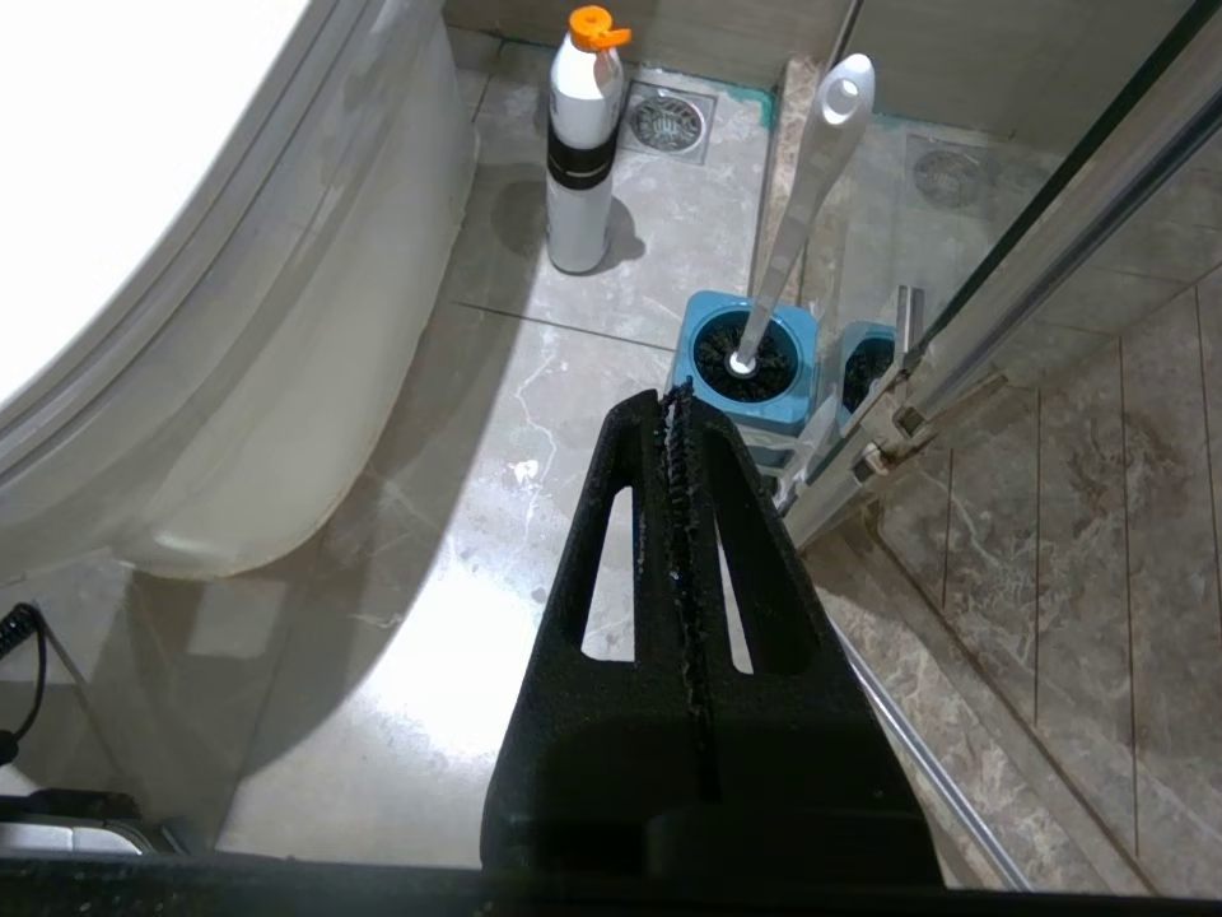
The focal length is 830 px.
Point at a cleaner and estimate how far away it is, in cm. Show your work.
Location: (582, 153)
Endpoints: (546, 139), (617, 140)
Span in the image = √((617 - 546)² + (140 - 139)²) = 71 px
Actual span ≈ 5.6 cm
Depth = focal length · actual span / span in the image = 830 · 5.6 / 71 = 65.5 cm
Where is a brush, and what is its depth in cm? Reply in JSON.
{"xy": [803, 192], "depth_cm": 40.4}
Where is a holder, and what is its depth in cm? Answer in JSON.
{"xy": [751, 362], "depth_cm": 58.3}
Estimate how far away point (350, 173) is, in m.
0.451
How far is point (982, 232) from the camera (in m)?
0.801
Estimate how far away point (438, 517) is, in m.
0.692
